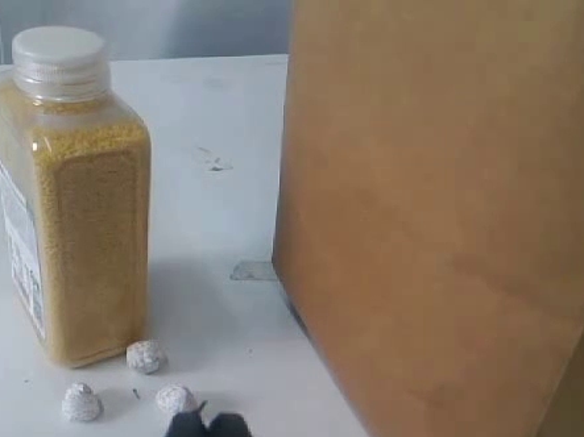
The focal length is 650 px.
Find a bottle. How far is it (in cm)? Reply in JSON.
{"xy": [71, 144], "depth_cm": 26.5}
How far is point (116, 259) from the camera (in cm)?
30.7
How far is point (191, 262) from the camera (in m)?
0.42
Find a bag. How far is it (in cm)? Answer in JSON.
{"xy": [448, 259], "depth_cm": 21.2}
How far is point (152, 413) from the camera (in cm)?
31.3
